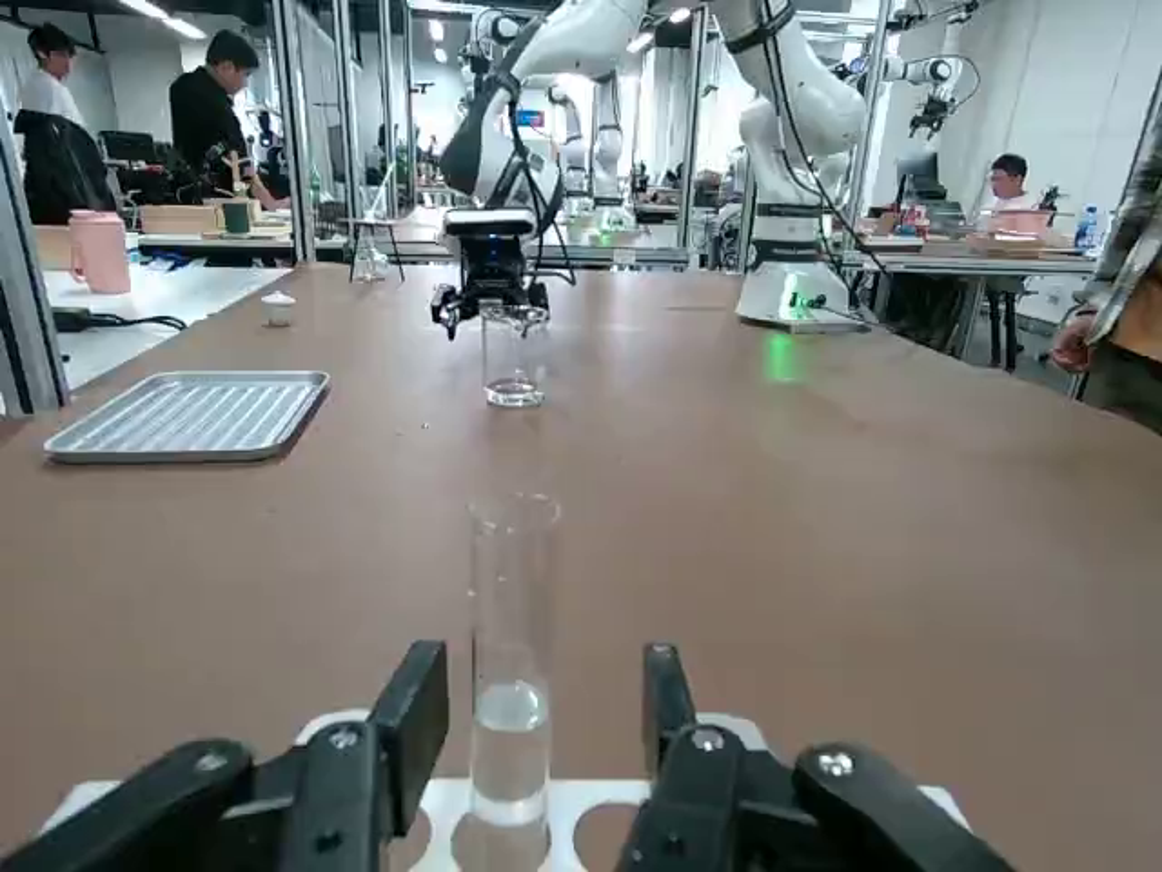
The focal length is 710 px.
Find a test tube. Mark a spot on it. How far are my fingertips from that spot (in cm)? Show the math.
Where the fingertips would meet: pixel (547, 674), depth ~ 15.6 cm
Test tube: pixel (514, 527), depth ~ 13.7 cm
Forward = object depth - fingertip depth = 13.7 - 15.6 = -1.9 cm
Right of the fingertips ~ -0.5 cm
Down from the fingertips ~ -3.5 cm
Distance = sqrt(forward**2 + right**2 + down**2) = sqrt((-1.9)**2 + (-0.5)**2 + (-3.5)**2) = 4.0 cm
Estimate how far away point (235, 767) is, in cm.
10.1
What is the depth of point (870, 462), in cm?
66.3
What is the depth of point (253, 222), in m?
2.596
